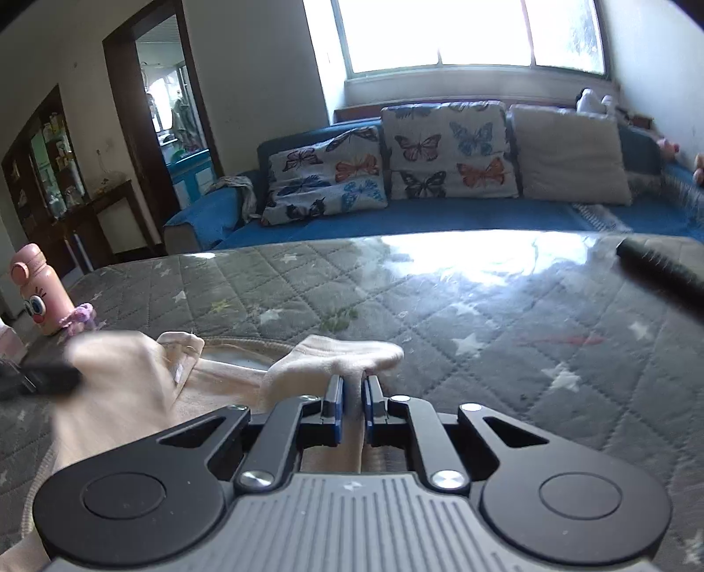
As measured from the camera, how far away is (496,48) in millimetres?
1639

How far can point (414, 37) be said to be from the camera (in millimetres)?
1747

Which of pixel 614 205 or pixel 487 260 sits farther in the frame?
pixel 614 205

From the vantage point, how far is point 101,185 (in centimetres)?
189.9

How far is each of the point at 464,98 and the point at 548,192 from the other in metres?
0.936

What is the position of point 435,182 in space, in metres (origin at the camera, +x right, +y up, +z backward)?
(0.382, 0.557, -1.388)

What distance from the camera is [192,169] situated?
288.3 centimetres

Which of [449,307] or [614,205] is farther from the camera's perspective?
[614,205]

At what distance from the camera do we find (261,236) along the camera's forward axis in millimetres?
1373

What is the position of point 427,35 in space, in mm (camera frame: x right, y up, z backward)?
(547, 1949, -1717)

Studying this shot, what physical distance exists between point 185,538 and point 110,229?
3.362 meters

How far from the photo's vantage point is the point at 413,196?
144.1cm

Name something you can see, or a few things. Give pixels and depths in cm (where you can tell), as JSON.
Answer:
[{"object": "purple hair tie", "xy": [82, 317]}, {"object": "blue sofa", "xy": [396, 220], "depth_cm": 125.8}, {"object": "beige garment", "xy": [132, 383], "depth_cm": 18.3}]

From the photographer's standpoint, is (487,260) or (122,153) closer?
(487,260)

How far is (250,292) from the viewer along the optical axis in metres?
0.341

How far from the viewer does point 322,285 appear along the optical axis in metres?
0.324

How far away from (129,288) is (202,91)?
1875 millimetres

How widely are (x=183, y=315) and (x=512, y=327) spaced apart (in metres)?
0.328
